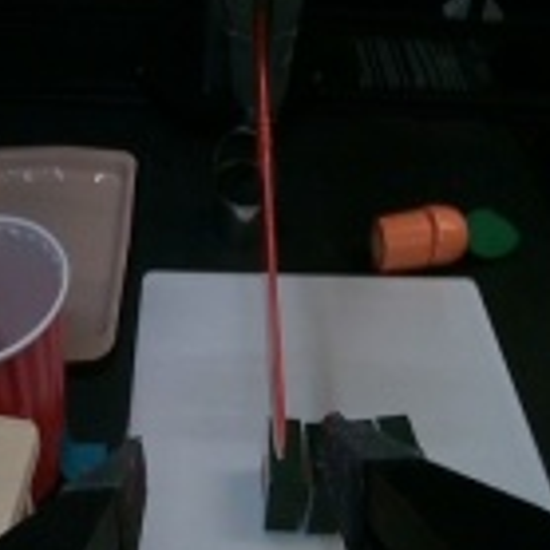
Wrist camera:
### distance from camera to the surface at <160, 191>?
22.3 in

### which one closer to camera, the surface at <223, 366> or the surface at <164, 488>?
the surface at <164, 488>

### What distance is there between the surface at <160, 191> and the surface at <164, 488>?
10.0 in

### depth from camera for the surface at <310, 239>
21.4 in

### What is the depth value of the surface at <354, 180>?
23.9 in

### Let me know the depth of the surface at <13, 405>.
11.7 in

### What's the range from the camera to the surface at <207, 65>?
26.0 in

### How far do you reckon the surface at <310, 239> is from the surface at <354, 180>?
3.5 in

